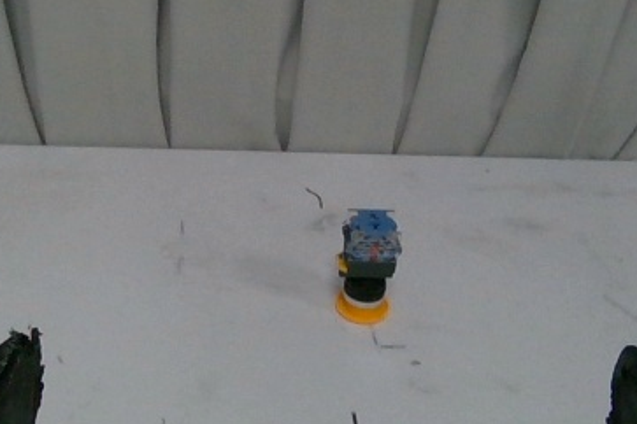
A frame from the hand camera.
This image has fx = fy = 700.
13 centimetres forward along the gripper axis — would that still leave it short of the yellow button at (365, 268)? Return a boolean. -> true
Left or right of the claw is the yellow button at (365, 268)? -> right
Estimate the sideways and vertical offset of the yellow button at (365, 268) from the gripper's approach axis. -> right by 6.6 centimetres / down by 20.8 centimetres
